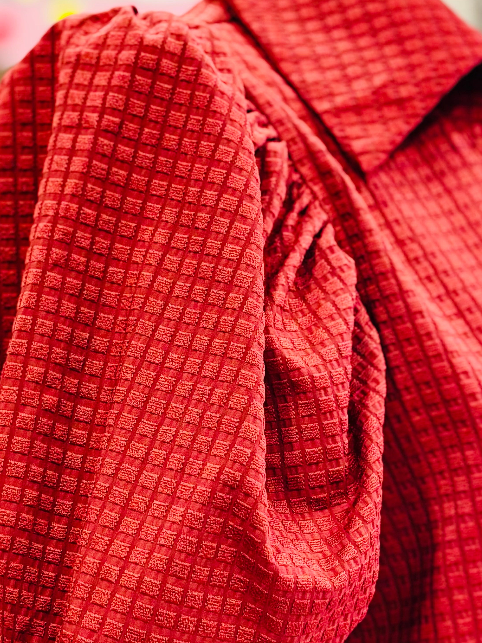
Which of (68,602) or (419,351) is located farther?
(419,351)

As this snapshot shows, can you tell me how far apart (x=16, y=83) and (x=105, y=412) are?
21cm

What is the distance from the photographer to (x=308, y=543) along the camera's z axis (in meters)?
0.58

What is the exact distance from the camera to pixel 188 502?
551 mm

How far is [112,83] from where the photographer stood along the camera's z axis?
2.01 feet

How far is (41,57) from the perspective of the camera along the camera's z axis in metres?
0.69

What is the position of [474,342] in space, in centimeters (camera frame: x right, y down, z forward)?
(13, 1, 69)

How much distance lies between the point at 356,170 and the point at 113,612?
0.96 feet

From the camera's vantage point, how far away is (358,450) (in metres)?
0.63

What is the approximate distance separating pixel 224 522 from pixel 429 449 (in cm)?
15

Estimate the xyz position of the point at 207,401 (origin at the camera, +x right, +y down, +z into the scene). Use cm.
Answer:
(-2, 4, 57)

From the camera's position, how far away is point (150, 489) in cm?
56

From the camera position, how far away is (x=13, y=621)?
0.56 m

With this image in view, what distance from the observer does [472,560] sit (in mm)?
655

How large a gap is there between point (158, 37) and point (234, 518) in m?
0.24

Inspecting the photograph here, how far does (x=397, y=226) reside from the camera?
2.29 ft

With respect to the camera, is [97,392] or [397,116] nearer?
[97,392]

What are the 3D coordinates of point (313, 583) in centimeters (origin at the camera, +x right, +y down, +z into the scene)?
(3, 12, 56)

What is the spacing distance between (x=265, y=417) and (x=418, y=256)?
15 centimetres

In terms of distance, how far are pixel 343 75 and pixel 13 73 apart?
19cm
